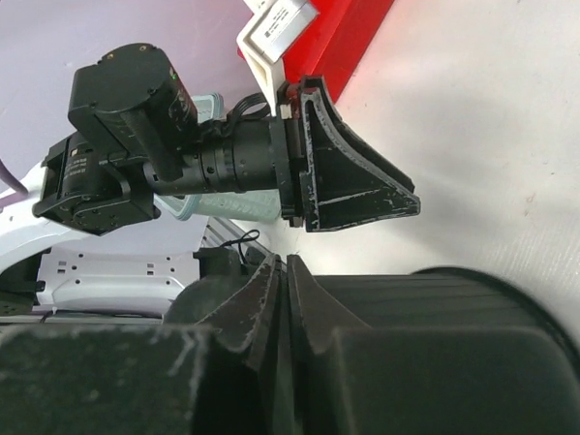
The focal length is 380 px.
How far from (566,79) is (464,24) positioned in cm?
14.6

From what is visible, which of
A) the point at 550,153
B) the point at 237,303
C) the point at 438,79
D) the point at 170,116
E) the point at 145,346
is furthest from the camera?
the point at 438,79

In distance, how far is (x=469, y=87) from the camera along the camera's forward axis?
1.366 ft

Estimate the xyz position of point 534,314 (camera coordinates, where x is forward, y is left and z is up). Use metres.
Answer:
(0.322, -0.210, -0.083)

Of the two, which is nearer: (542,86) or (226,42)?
(542,86)

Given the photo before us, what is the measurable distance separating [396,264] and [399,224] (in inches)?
1.93

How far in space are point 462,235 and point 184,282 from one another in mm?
352

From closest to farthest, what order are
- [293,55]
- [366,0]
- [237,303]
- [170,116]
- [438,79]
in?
[237,303] → [170,116] → [438,79] → [366,0] → [293,55]

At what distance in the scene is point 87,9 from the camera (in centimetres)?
63.4

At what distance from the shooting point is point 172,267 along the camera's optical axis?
517 mm

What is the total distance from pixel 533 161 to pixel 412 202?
0.161 meters

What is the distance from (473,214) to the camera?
0.386 metres

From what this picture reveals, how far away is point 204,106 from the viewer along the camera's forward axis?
1.960ft

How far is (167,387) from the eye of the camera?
3.2cm

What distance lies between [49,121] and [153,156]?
54.6 cm

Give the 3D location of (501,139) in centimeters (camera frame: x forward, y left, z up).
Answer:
(37.7, -21.2, 7.8)

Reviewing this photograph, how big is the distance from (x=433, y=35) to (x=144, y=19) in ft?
1.687

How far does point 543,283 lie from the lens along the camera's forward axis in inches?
12.81

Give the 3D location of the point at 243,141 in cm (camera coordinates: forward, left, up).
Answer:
(26.7, 3.3, 5.4)

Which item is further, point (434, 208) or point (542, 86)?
point (434, 208)

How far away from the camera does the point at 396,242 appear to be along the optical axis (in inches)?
17.93

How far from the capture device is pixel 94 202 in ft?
0.922

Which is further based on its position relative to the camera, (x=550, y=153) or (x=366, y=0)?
(x=366, y=0)
